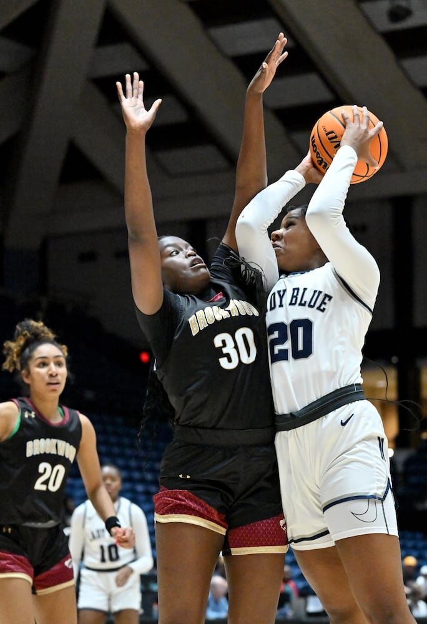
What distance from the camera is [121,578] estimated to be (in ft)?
43.4

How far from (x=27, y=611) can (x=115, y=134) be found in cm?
2643

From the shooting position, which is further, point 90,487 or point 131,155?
point 90,487

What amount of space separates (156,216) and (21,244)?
3.64 meters

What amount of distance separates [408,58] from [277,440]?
23.9 meters

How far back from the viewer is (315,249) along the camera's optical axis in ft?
22.3

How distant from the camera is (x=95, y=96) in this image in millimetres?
33175

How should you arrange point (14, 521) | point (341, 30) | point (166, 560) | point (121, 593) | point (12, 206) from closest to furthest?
point (166, 560)
point (14, 521)
point (121, 593)
point (341, 30)
point (12, 206)

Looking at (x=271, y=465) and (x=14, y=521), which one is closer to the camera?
(x=271, y=465)

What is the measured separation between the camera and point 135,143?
6.04 metres

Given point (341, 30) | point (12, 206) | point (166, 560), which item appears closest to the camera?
point (166, 560)

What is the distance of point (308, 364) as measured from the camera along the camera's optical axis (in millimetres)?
6032

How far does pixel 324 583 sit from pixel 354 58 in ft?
73.4

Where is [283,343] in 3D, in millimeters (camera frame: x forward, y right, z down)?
(6193, 269, 121)

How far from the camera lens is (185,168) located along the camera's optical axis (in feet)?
118

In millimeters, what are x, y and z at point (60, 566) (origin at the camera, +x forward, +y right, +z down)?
(8747, -826, 1377)

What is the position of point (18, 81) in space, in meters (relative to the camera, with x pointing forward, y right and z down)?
(31.13, -3.76, -4.44)

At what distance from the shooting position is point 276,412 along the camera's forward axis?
6160 millimetres

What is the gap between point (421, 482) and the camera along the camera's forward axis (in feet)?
106

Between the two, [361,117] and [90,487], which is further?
[90,487]

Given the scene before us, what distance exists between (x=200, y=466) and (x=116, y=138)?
28.2m

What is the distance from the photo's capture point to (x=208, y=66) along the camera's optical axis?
97.7ft

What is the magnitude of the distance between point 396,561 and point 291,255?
1727mm
